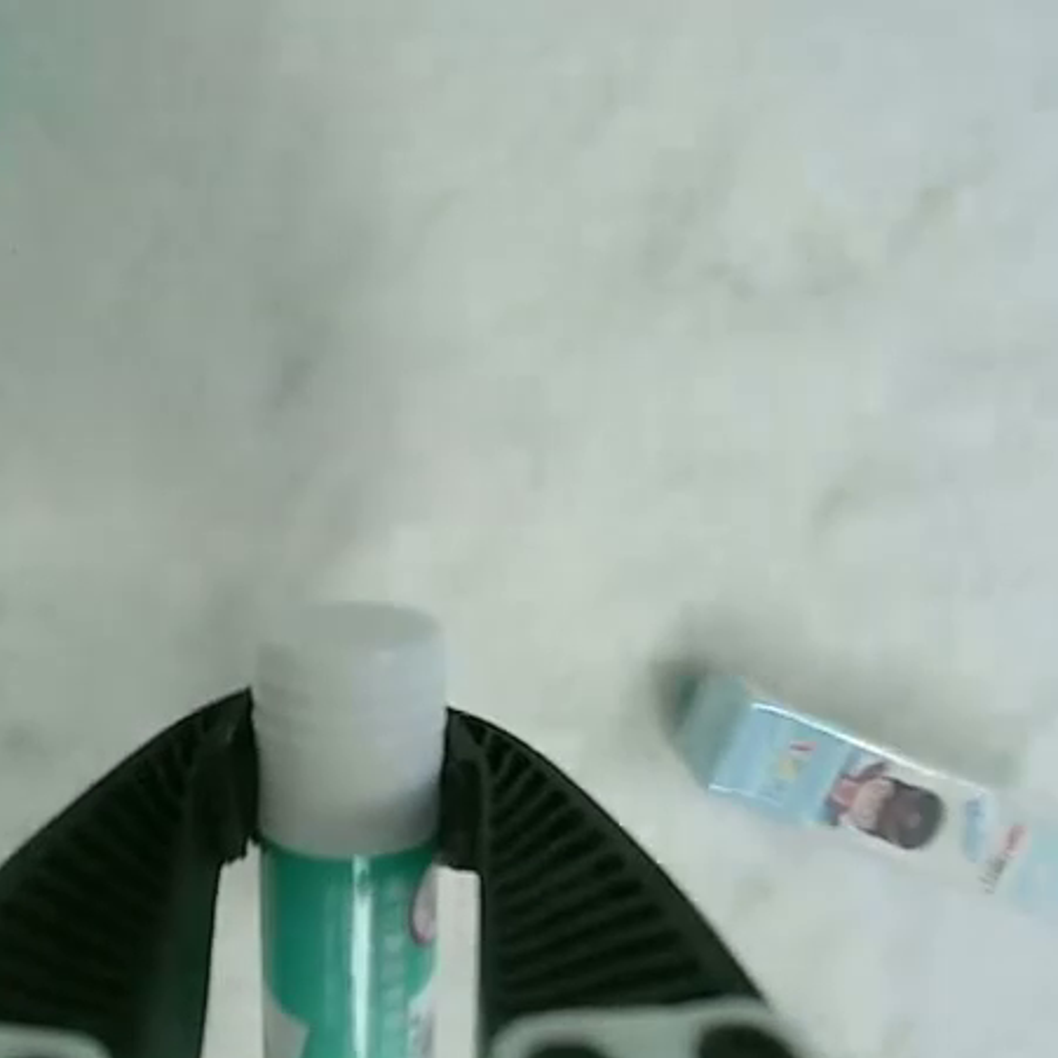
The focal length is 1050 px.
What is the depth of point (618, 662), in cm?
17.4
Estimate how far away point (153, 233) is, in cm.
15.0
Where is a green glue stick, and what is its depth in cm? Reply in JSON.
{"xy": [348, 686], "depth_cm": 11.5}
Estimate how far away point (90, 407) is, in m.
0.155
